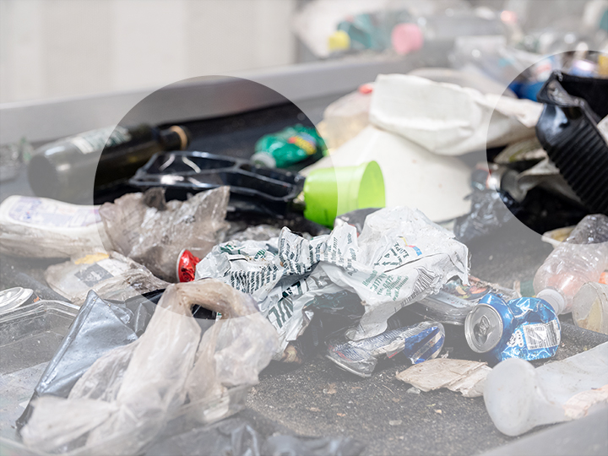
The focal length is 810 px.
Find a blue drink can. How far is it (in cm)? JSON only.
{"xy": [513, 328], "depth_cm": 85.7}
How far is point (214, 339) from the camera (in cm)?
77.4
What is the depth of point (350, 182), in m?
1.063
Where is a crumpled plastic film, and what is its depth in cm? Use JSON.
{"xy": [343, 265], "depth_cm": 84.3}
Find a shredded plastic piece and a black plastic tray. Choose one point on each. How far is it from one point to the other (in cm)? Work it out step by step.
Shredded plastic piece: pixel (165, 227), depth ≈ 104.4 cm
Black plastic tray: pixel (220, 174), depth ≈ 115.5 cm
Gap in the image plane ≈ 9.7 cm
Depth gap = 115.5 - 104.4 = 11.1 cm
Total distance = sqrt(gap in the image plane^2 + depth gap^2) = sqrt(9.7^2 + 11.1^2) = 14.7 cm
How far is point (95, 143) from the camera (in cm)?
130.4
